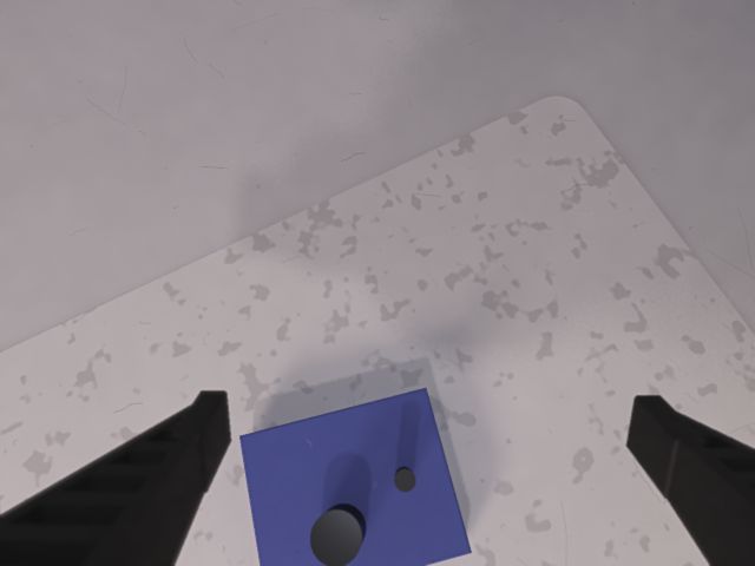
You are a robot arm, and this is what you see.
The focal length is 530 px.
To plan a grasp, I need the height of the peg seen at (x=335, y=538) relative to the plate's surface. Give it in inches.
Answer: 0.8
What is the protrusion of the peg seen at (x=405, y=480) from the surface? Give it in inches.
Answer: 1.0
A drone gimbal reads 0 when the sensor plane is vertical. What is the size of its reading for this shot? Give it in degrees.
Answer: 72
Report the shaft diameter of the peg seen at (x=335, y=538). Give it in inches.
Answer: 0.6
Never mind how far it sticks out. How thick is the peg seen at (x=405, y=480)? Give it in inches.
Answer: 0.2
